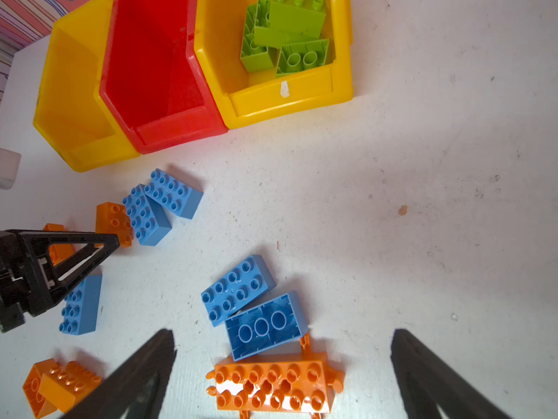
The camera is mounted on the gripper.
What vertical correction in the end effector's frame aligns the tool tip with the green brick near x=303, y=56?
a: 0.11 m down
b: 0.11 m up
b: 0.11 m up
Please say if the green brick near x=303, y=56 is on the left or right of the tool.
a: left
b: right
b: right
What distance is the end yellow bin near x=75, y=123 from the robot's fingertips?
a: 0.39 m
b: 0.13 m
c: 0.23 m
a: 0.39 m
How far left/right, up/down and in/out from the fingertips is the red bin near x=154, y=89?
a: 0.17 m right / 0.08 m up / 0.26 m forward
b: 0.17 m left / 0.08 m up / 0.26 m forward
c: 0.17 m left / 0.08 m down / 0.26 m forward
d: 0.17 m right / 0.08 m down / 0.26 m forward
b: 0.17 m left / 0.08 m up / 0.26 m forward
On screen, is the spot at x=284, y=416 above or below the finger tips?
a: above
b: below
b: below
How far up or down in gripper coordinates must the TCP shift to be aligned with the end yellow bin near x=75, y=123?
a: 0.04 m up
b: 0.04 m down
a: 0.04 m up
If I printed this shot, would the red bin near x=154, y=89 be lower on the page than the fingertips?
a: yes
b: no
b: no
